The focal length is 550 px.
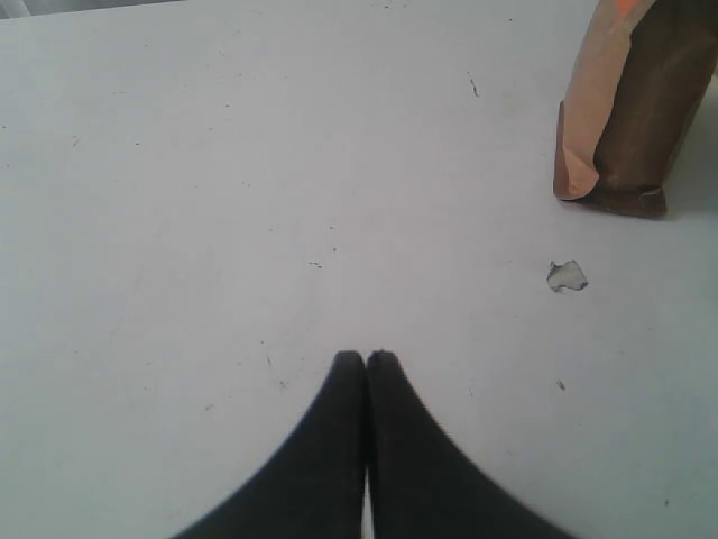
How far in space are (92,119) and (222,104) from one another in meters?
0.105

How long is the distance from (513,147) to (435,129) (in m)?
0.058

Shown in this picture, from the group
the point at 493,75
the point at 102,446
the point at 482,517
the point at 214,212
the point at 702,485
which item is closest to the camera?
the point at 482,517

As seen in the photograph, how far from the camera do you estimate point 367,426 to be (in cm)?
8.9

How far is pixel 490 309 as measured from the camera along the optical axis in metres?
0.282

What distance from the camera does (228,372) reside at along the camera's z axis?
0.873 feet

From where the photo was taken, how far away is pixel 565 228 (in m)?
0.322

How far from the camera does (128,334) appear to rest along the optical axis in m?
0.288

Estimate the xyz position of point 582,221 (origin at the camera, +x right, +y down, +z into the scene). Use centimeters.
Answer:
(13.2, -1.3, 32.5)

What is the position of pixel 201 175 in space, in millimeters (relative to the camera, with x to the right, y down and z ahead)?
(-109, -48, 386)

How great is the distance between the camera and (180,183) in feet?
1.252

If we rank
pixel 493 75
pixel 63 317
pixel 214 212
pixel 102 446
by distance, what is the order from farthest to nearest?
pixel 493 75
pixel 214 212
pixel 63 317
pixel 102 446

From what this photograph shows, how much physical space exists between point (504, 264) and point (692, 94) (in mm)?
123

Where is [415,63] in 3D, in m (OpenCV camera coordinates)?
(0.051, -0.158, 0.485)

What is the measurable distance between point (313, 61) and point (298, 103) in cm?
7.5

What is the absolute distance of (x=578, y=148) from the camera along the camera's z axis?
0.313m

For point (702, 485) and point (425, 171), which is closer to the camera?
point (702, 485)

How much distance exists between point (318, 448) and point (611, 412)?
0.199 meters

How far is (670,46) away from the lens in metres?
0.261

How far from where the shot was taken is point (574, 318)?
0.275 m

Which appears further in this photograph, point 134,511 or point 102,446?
point 102,446

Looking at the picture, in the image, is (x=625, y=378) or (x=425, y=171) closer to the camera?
(x=625, y=378)

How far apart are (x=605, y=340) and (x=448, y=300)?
76 mm
